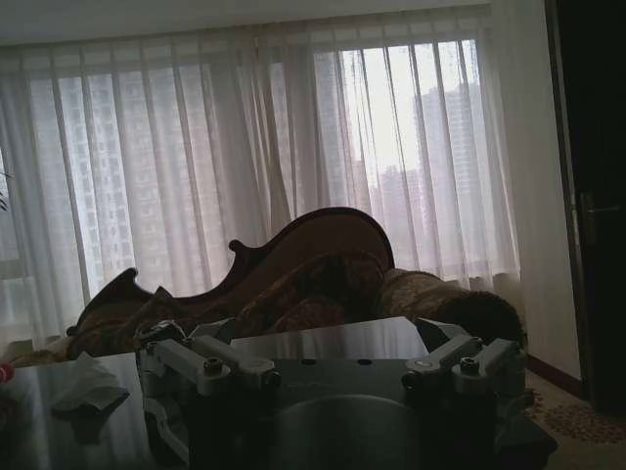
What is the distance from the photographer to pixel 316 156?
2.59m

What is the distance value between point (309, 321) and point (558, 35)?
161.2cm

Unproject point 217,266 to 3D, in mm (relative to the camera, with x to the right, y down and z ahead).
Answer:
(-599, 197, 2529)

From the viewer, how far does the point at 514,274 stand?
2.68 m

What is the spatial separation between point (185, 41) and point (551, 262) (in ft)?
8.31

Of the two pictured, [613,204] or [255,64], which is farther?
[255,64]

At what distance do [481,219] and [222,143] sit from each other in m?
1.85

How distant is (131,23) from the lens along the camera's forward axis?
215.7 cm

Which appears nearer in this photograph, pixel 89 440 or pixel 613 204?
pixel 89 440

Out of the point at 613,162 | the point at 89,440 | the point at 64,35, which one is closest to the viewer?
the point at 89,440

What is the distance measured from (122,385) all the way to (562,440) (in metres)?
1.74

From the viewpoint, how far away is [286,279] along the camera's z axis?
5.717ft

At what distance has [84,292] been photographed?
2480 millimetres

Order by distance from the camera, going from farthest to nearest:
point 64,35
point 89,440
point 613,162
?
point 64,35, point 613,162, point 89,440

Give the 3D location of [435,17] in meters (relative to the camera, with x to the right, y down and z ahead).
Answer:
(0.876, -1.511, 2.603)

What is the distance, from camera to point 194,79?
249.7 centimetres

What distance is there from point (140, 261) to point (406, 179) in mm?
1863

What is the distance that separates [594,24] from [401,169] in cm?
124.0

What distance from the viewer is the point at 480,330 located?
113.9 cm

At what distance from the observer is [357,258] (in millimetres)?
1731

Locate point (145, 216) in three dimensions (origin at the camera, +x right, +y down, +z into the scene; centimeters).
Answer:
(-107.0, -13.2, 250.0)

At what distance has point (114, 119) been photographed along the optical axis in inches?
97.26
